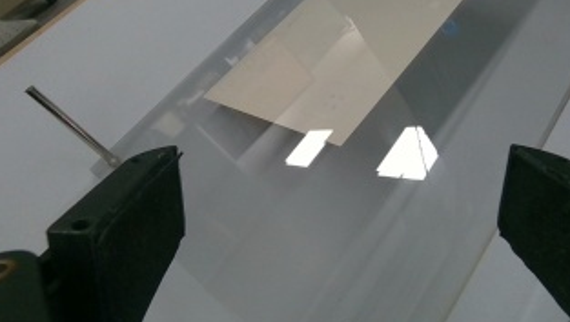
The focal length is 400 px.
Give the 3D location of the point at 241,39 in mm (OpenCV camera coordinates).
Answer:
(-35, -97, 313)

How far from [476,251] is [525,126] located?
77 millimetres

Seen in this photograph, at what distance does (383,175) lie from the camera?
212mm

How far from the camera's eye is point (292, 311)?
0.613 ft

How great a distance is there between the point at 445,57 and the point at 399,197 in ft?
0.338

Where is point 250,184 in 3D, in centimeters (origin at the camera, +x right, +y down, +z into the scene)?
(-2.0, 1.4, 23.3)

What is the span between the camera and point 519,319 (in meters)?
0.159

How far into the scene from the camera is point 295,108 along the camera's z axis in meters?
0.254

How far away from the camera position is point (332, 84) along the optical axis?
0.256m

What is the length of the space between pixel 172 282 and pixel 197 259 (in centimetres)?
1.7

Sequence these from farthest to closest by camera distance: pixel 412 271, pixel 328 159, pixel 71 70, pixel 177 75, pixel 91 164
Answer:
pixel 71 70, pixel 177 75, pixel 91 164, pixel 328 159, pixel 412 271

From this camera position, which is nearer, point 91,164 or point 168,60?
point 91,164

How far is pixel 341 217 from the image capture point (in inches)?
8.09

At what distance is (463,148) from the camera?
207mm

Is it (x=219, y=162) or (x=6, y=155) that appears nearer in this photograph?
(x=219, y=162)

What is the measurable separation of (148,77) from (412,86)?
0.678 feet

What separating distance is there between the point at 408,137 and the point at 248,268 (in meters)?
0.112

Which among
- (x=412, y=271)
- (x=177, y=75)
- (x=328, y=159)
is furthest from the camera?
(x=177, y=75)

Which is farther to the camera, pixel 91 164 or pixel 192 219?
pixel 91 164

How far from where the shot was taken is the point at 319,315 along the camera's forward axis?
182mm

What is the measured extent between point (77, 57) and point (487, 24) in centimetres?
34.7

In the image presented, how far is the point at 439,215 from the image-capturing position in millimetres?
192

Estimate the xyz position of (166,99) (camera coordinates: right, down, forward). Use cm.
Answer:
(-8.8, -4.7, 29.8)
